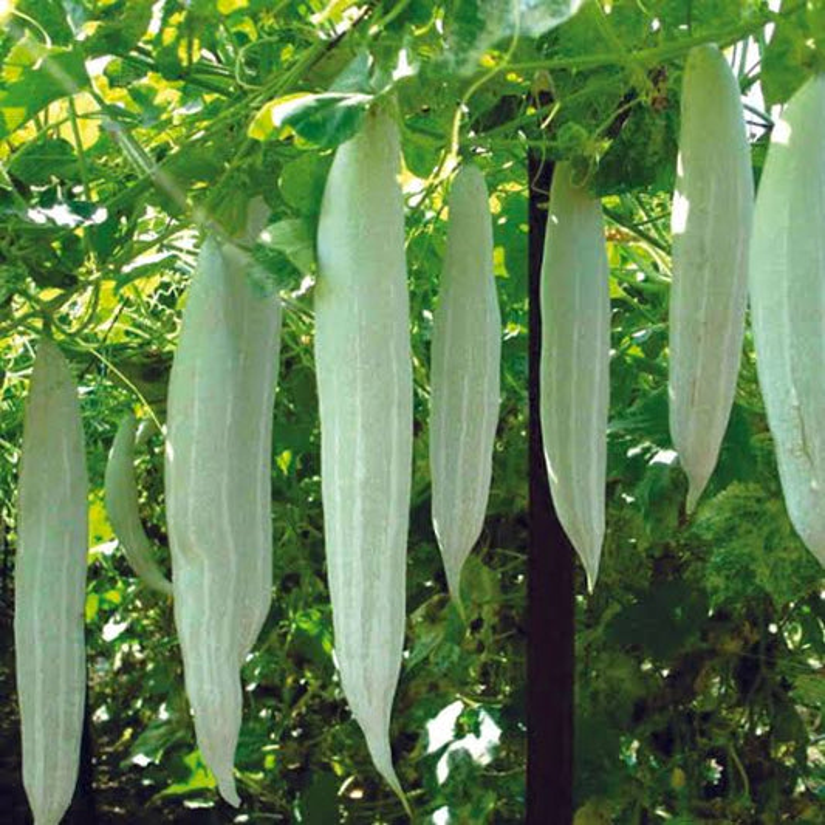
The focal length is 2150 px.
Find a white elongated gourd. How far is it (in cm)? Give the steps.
Pixel: (367, 423)
Edge pixels: (367, 116), (395, 790)
Span in pixels = √((395 − 367)² + (790 − 116)²) = 675 px
Actual span ≈ 41.7 cm
Depth = focal length × actual span / span in pixels = 2150 × 41.7 / 675 = 132.8 cm
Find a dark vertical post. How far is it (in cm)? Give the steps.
Pixel: (545, 576)
Edge pixels: (531, 154), (554, 822)
Span in pixels = √((554 − 531)² + (822 − 154)²) = 668 px
Actual span ≈ 59.8 cm
Depth = focal length × actual span / span in pixels = 2150 × 59.8 / 668 = 192.5 cm
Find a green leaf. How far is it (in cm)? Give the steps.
Pixel: (311, 116)
Edge pixels: (249, 126), (366, 112)
Span in pixels = √((366 − 249)² + (126 − 112)²) = 118 px
Actual span ≈ 7.1 cm
Depth = focal length × actual span / span in pixels = 2150 × 7.1 / 118 = 129.4 cm
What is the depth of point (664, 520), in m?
2.269
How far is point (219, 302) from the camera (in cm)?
145.8
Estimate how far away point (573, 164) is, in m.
1.591
